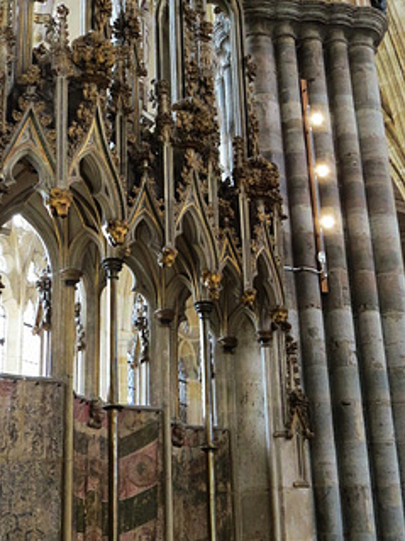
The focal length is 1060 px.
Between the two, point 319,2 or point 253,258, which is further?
point 319,2

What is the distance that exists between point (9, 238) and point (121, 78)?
1190 cm

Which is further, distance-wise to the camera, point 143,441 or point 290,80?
point 290,80

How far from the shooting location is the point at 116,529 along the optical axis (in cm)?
579

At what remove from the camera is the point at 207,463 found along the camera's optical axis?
263 inches

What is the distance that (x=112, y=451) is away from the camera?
604 cm

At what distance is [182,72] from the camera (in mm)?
7292

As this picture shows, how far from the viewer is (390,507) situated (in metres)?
7.74

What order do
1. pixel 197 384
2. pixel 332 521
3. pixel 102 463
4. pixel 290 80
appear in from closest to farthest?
pixel 102 463 → pixel 332 521 → pixel 290 80 → pixel 197 384

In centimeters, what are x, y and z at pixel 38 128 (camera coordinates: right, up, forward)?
(-90, 78, 571)

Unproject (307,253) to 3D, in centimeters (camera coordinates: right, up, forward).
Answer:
(81, 13, 821)

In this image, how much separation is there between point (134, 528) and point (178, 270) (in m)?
1.64

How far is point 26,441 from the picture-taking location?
18.8ft

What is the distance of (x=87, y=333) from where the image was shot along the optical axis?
21.7ft

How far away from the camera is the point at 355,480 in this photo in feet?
25.1

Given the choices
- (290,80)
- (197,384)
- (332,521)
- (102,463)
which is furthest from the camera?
(197,384)

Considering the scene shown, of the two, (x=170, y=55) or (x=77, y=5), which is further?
(x=77, y=5)

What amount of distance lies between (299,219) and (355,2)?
7.85ft

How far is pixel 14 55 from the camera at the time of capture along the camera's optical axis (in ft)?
19.2

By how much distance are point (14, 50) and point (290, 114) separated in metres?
3.36

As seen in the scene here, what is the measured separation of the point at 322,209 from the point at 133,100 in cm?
252

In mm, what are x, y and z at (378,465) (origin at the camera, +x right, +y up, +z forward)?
(1280, -1412, 7873)

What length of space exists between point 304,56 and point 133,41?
8.67 ft
